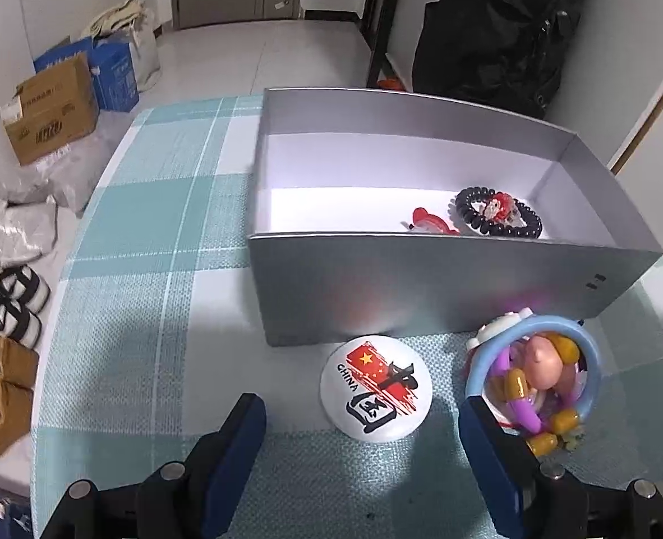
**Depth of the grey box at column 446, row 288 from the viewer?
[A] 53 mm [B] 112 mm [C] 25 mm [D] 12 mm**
[B]

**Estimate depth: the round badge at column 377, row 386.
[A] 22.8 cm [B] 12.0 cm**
[B]

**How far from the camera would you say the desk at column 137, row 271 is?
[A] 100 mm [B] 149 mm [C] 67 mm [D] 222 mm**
[B]

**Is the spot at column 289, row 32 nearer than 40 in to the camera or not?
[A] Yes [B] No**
[B]

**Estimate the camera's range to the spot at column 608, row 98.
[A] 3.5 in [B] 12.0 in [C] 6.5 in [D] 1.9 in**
[B]

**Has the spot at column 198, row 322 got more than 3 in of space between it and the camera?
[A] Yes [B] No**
[A]

